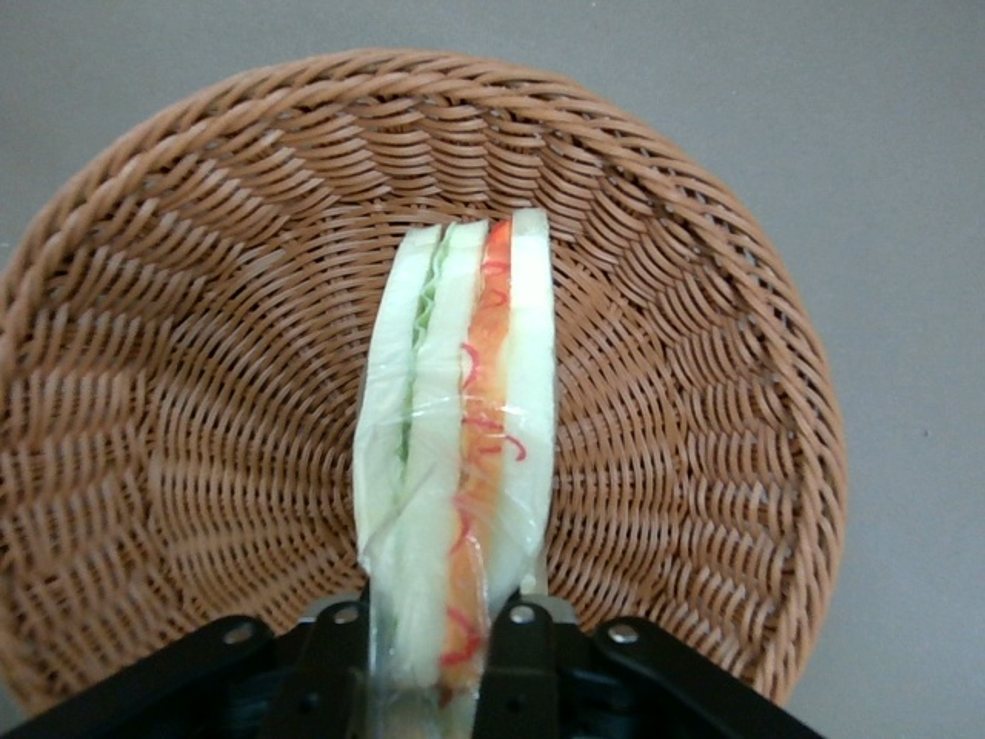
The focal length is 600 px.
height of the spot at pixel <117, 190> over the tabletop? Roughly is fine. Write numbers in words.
fifty-seven millimetres
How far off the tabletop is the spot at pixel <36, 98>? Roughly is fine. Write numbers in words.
zero millimetres
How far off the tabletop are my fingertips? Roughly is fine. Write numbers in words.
ninety millimetres
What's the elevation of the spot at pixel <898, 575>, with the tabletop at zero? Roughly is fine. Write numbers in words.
zero millimetres
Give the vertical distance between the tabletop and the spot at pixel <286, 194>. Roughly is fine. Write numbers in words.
twenty-eight millimetres
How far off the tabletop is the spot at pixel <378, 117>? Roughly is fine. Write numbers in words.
forty-seven millimetres
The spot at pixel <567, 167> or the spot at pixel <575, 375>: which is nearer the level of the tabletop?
the spot at pixel <575, 375>
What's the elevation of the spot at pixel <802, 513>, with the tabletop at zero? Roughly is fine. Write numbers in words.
fifty-nine millimetres
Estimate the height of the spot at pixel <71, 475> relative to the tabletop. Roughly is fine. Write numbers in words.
thirty-two millimetres
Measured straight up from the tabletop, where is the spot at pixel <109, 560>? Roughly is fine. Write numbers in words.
twenty-five millimetres
